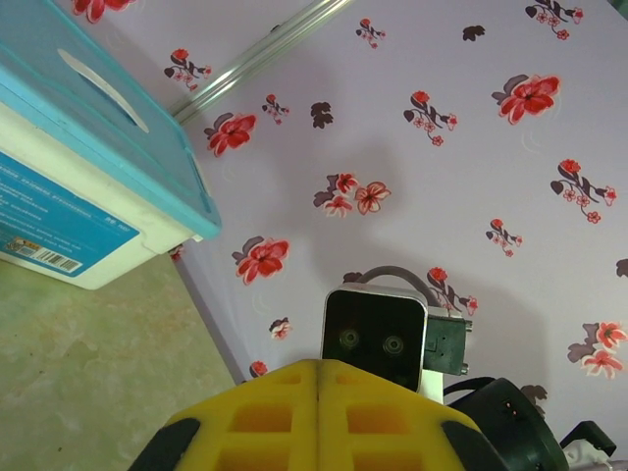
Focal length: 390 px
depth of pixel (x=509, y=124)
0.704 m
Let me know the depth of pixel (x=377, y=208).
0.734 m
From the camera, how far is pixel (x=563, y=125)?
0.684 m
